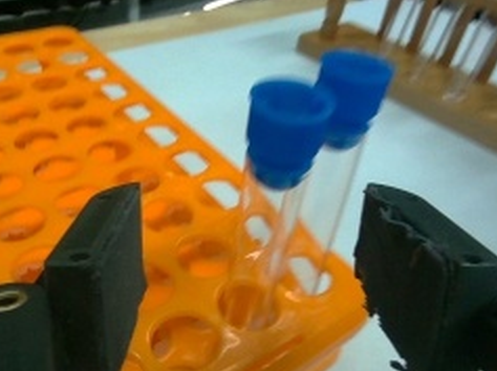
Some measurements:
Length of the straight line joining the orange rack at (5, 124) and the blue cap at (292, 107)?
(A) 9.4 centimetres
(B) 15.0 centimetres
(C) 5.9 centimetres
B
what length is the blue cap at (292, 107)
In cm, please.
2.2 centimetres.
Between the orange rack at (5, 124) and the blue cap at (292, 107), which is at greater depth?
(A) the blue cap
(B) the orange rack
B
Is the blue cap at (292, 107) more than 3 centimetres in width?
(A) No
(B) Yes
A
